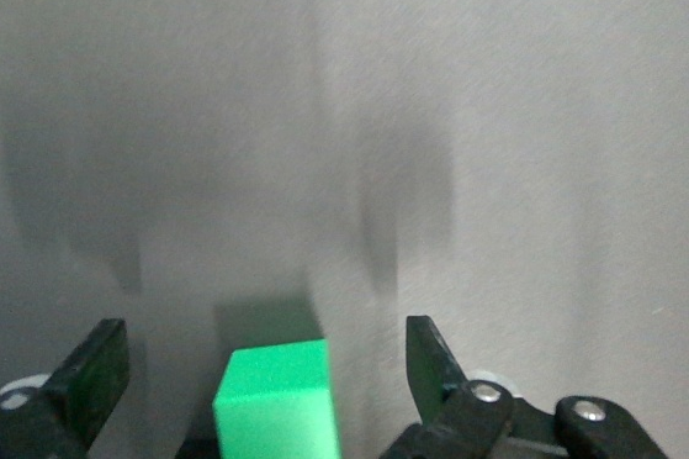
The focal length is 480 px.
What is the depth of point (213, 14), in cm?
16.4
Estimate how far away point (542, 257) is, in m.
0.17
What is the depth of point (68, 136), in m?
0.17
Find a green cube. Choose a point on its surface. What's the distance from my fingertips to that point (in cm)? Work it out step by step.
Where the fingertips would meet: pixel (268, 349), depth ≈ 16.4 cm
Green cube: pixel (276, 400), depth ≈ 13.8 cm
Forward = object depth - fingertip depth = 13.8 - 16.4 = -2.6 cm
Right of the fingertips ≈ 0.4 cm
Down from the fingertips ≈ 0.5 cm
Total distance = sqrt(forward^2 + right^2 + down^2) = sqrt((-2.6)^2 + 0.4^2 + 0.5^2) = 2.7 cm
